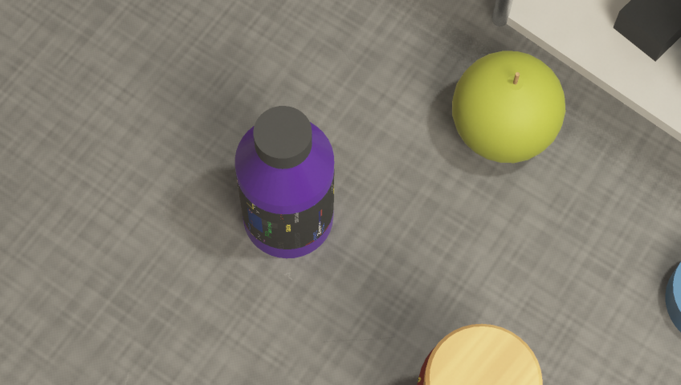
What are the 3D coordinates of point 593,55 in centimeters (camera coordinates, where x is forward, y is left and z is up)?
(82.3, -15.6, 8.4)

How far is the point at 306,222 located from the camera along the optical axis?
73.2cm

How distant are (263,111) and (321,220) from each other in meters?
0.102

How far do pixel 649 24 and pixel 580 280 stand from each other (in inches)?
6.46

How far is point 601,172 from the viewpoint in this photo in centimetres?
80.1

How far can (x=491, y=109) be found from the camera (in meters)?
0.754

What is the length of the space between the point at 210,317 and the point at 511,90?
0.215 meters

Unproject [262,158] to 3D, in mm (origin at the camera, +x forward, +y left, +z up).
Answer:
(687, 40, 18)

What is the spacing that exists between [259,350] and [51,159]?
0.572 feet

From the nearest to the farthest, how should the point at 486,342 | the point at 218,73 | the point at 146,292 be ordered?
the point at 486,342
the point at 146,292
the point at 218,73

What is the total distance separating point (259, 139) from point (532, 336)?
202mm

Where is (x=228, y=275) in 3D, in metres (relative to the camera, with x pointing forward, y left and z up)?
(0.772, 0.065, -0.048)

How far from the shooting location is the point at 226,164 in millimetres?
800

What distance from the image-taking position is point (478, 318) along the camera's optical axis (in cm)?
76.4

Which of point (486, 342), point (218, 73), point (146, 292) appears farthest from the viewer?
point (218, 73)

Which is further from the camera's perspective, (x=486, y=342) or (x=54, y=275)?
(x=54, y=275)

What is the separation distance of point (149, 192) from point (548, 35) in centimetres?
26.3

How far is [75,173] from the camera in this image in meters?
0.797

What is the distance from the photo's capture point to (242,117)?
81.3cm

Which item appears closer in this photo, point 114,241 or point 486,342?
point 486,342

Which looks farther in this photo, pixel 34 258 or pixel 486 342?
pixel 34 258

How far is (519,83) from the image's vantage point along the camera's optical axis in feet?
2.477

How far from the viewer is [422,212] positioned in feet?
2.590
